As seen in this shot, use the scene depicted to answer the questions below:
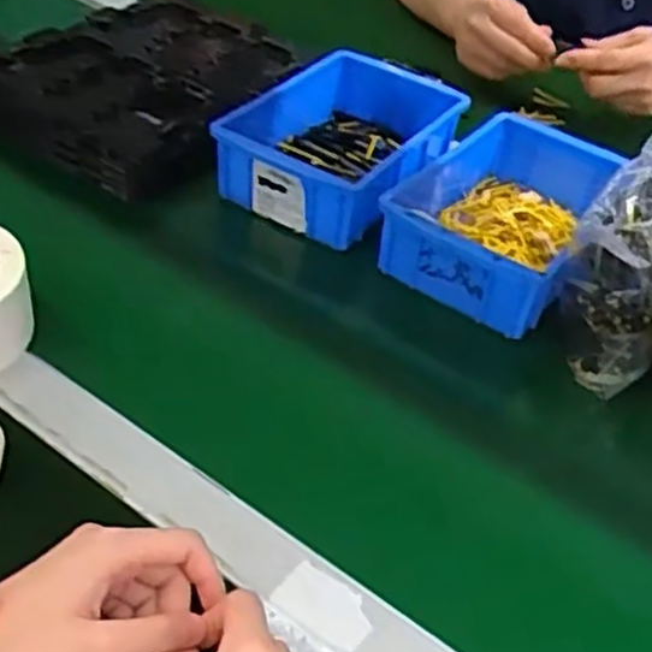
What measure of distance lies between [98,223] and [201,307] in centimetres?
11.3

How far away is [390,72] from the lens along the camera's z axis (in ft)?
2.655

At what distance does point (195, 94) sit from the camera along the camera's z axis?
79.2 centimetres

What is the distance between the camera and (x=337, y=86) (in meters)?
0.811

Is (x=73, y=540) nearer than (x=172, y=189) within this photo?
Yes

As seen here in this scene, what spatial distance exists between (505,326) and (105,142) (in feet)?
1.131

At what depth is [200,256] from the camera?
726 mm

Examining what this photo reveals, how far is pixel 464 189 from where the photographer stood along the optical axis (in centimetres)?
76.6

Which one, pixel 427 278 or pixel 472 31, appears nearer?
pixel 427 278

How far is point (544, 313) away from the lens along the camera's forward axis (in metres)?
0.639

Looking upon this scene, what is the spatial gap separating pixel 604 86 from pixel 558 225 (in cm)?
21.2

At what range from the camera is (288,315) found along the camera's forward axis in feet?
2.309

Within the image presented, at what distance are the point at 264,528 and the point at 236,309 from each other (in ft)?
0.988

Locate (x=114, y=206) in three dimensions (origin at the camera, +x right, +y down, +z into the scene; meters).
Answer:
(-0.171, -0.097, 0.718)

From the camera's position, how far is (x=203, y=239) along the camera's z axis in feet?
2.385

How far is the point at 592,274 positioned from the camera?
59.2cm

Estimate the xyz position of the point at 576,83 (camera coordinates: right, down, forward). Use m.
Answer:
(0.250, -0.242, 0.890)

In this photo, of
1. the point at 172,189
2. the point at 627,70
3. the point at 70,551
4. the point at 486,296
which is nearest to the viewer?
the point at 70,551

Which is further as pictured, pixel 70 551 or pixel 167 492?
pixel 167 492

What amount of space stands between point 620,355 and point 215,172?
34.9 cm

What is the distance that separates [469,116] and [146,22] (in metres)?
0.326

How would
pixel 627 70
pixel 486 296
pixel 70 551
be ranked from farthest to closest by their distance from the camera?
pixel 627 70, pixel 486 296, pixel 70 551

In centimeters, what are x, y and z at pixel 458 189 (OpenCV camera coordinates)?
(11.5, -11.8, 76.5)
